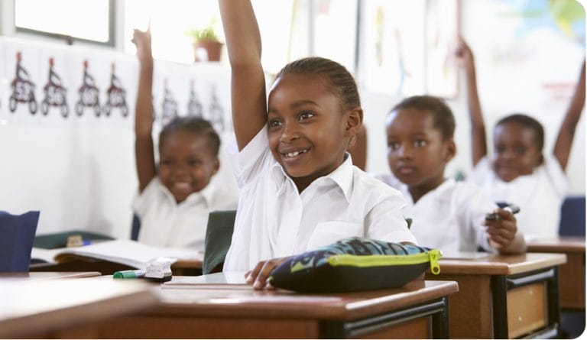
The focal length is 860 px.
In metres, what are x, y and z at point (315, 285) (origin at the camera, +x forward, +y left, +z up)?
(1.42, -0.04, -0.19)

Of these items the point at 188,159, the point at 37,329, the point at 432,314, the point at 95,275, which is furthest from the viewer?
the point at 188,159

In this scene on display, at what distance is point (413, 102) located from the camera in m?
3.35

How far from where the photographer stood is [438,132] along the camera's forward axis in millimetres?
3314

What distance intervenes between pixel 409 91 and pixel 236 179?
433cm

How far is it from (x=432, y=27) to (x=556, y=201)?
2380 millimetres

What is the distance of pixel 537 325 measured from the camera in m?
2.55

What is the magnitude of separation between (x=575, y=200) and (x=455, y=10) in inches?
124

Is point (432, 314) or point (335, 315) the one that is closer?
point (335, 315)

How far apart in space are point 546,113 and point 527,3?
0.88m

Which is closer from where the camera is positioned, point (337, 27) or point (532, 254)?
point (532, 254)

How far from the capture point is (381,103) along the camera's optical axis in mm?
5668

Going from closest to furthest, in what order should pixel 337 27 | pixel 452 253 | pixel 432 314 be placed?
pixel 432 314 < pixel 452 253 < pixel 337 27

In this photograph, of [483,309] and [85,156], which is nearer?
[483,309]

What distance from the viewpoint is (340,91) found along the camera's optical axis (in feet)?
6.88

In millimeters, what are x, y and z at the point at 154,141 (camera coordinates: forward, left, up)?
(3979, 642, 131)

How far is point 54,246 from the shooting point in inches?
127

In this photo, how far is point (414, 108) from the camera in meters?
3.30

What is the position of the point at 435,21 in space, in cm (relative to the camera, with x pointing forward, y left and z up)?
(668, -110, 116)

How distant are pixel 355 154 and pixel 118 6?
130 centimetres

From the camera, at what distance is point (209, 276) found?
175cm

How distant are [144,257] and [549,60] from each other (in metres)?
4.74

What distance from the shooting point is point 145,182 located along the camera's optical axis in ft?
11.9
